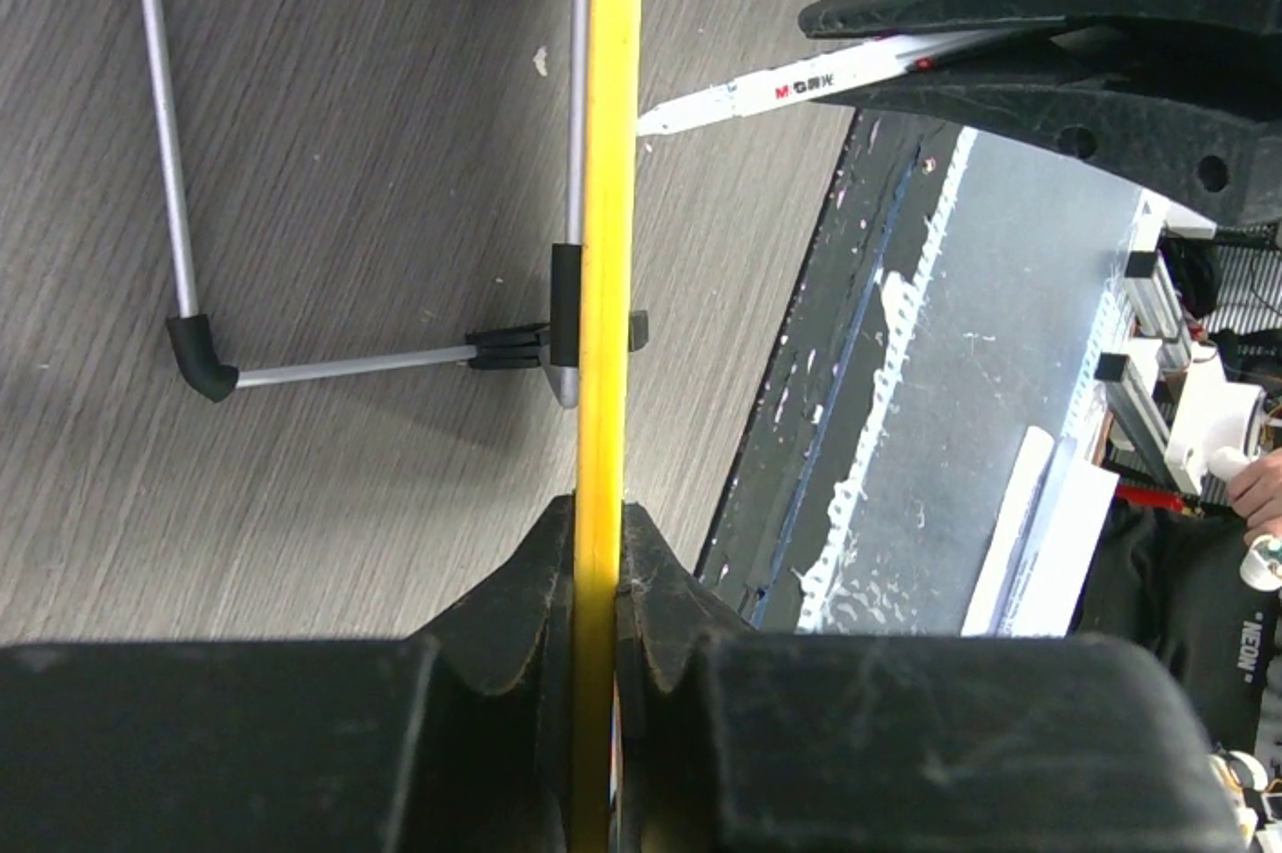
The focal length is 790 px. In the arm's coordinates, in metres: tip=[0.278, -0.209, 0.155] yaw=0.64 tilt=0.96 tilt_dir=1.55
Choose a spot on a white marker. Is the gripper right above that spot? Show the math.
White marker: pixel (865, 64)
Spot straight below the gripper: (309, 421)
Gap right in the picture ≈ 0.097 m
Gap up in the picture ≈ 0.100 m
Picture right, in the arm's axes = (cos(yaw), sin(yaw)) = (cos(0.64), sin(0.64)) = (0.802, 0.597)
Picture up, in the arm's axes = (-sin(yaw), cos(yaw)) = (-0.597, 0.802)
Move = gap right × picture right + gap up × picture up = 0.097 × (0.802, 0.597) + 0.100 × (-0.597, 0.802) = (0.018, 0.138) m
New position = tip + move = (0.278, -0.209) + (0.018, 0.138) = (0.296, -0.071) m
Distance to move = √(0.018² + 0.138²) = 0.139 m
Lined up (within 0.02 m)? 0.139 ≥ 0.02, so no
